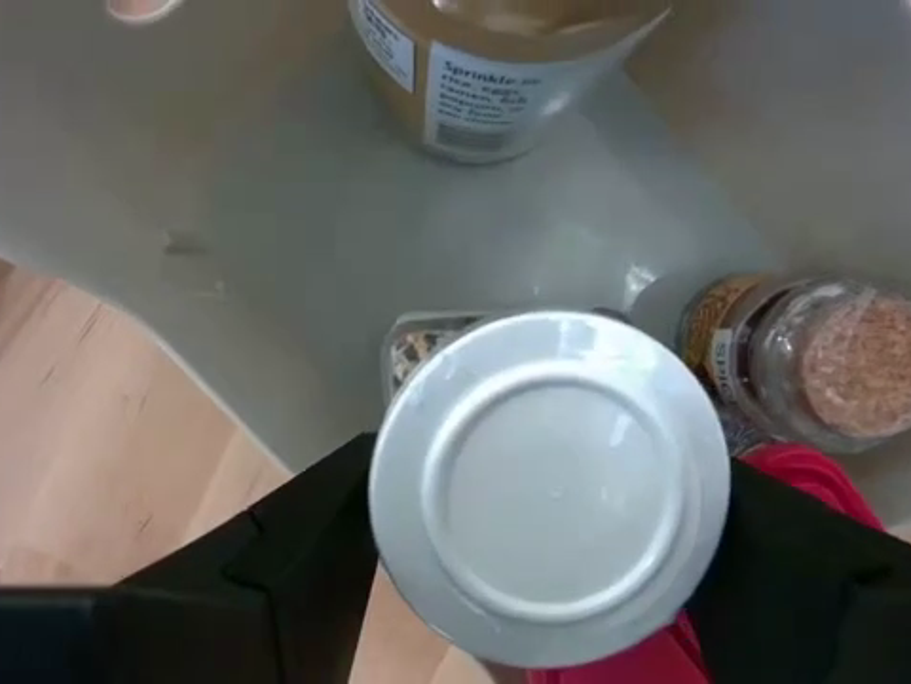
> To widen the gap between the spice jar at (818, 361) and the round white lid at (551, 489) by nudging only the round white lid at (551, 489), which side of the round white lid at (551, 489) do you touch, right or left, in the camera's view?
right
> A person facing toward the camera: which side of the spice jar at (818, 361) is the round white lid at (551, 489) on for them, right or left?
right
